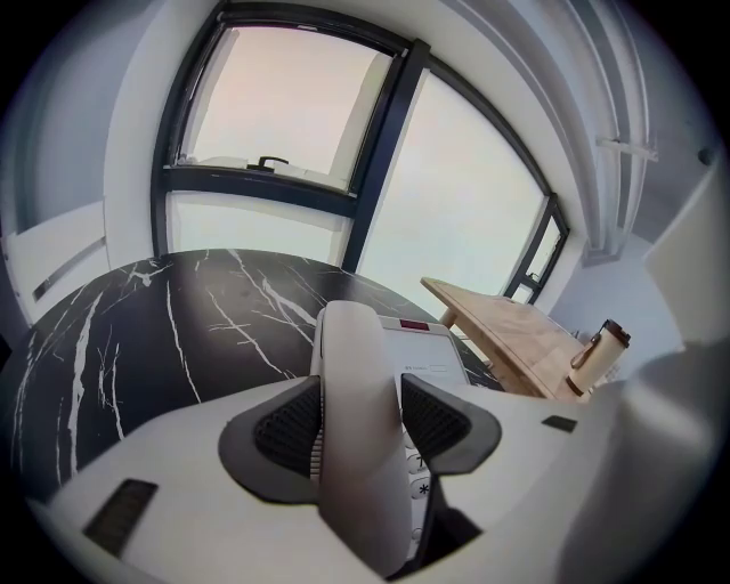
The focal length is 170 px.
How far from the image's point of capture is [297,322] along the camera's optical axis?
24.3cm

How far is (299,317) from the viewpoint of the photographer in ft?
0.827

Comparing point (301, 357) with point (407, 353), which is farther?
point (301, 357)

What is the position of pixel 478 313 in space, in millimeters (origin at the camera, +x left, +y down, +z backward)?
(-337, 63, -447)

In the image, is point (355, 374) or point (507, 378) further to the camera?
point (507, 378)

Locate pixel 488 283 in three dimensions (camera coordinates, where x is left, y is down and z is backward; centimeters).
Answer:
(-110.3, -7.2, -131.6)

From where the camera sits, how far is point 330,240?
809mm

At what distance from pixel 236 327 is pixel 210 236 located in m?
0.743

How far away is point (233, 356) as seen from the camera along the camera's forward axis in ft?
0.521

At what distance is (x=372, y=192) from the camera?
0.656m

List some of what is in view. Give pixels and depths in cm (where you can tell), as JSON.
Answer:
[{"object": "light wooden table", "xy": [514, 330], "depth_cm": 42.4}, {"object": "brown flask", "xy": [601, 348]}, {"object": "black marble table", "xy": [170, 330]}, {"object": "white telephone handset", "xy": [353, 365], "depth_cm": 9.4}]

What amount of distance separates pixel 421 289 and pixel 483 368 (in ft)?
2.980

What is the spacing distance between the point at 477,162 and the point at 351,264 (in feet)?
3.195

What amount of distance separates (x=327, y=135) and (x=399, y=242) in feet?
2.068

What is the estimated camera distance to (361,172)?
631 millimetres

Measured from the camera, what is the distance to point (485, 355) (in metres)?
0.332

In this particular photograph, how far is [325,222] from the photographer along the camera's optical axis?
2.487 feet

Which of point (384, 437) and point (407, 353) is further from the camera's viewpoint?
point (407, 353)
